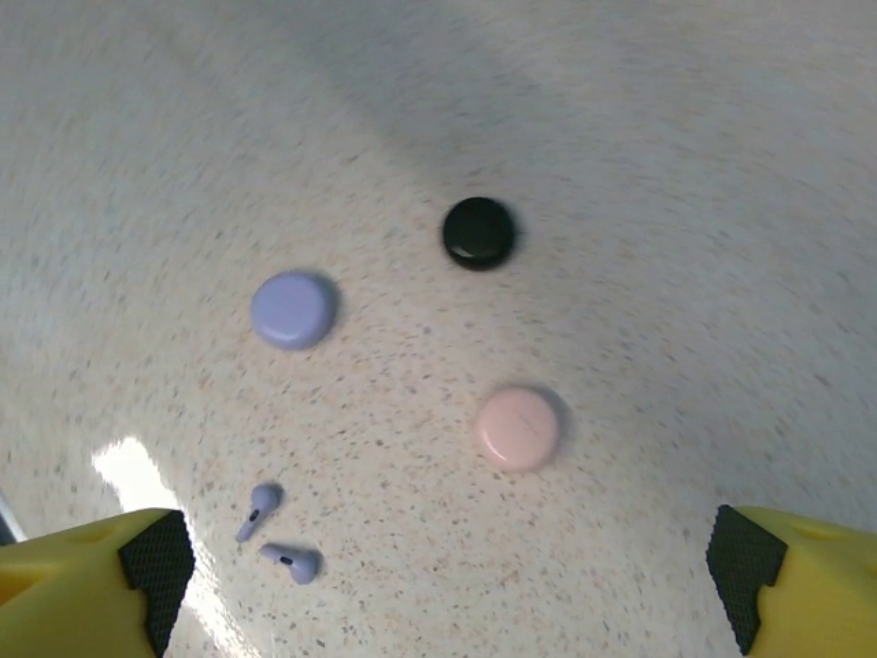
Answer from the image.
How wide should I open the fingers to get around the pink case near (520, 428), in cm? 5
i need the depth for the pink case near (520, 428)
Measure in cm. 30
